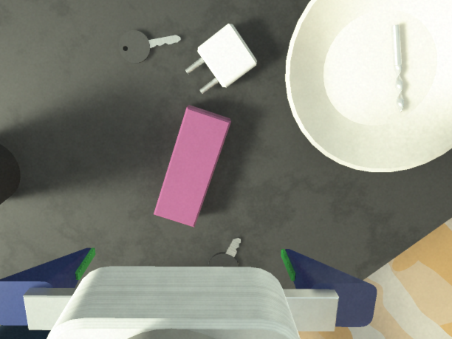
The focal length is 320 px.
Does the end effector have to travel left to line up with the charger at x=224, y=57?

no

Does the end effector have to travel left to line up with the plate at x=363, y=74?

no

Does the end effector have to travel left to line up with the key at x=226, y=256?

no

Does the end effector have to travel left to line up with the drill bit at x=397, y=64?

no

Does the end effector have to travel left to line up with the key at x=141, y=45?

yes

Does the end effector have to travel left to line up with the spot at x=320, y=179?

no

